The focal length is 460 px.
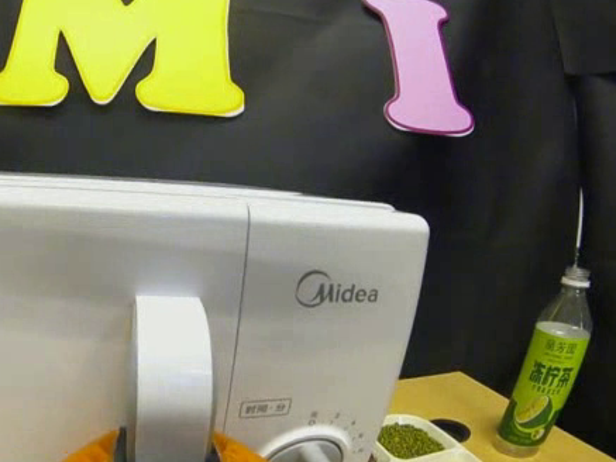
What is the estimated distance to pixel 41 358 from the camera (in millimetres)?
118

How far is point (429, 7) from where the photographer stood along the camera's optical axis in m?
0.68

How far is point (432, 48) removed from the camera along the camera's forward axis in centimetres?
67.7

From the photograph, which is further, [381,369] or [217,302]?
[381,369]

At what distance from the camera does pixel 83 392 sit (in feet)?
0.41

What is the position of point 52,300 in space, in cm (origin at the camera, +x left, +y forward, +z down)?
(7.5, 11.7, 2.4)

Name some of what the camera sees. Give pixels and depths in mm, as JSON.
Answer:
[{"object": "green drink bottle", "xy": [546, 382], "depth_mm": 359}]

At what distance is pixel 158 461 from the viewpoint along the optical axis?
0.11m

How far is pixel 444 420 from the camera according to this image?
1.477 ft

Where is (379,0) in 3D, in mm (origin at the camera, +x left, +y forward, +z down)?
(-143, 639, -413)

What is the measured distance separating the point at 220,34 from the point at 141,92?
146mm

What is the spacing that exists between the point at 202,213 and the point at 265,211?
0.02m

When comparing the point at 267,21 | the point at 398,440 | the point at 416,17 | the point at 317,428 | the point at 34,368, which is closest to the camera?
the point at 34,368

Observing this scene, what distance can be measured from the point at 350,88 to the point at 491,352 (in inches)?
21.62

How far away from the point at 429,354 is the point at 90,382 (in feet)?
2.09

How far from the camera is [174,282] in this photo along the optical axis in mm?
129

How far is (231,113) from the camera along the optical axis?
566 mm

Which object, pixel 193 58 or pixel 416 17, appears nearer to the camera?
pixel 193 58
